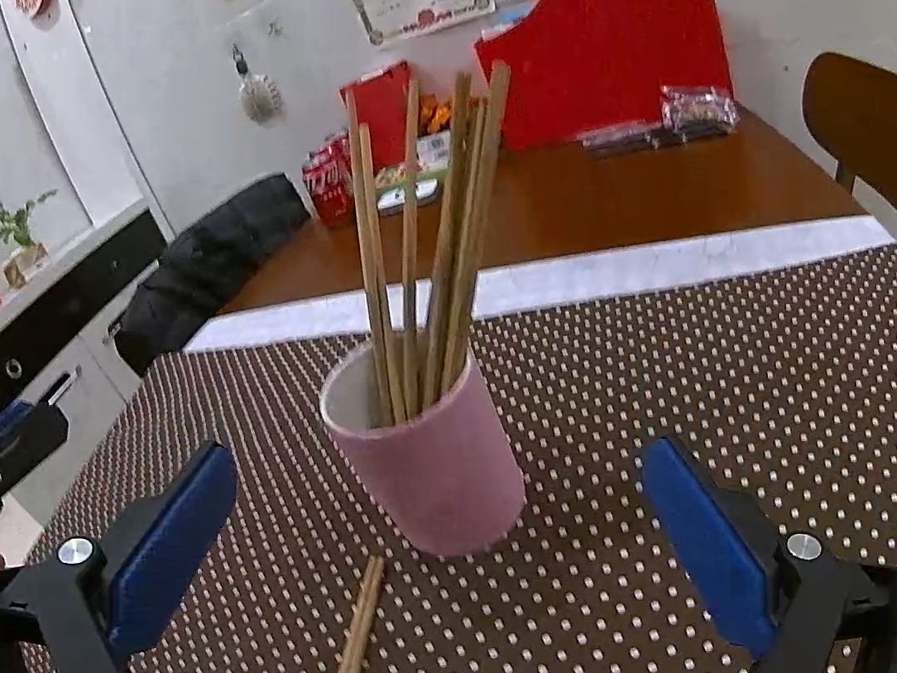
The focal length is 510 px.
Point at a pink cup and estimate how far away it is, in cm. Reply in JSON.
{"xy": [445, 473], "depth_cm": 23.1}
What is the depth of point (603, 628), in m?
0.198
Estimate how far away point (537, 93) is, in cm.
79.3
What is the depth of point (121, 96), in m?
1.180
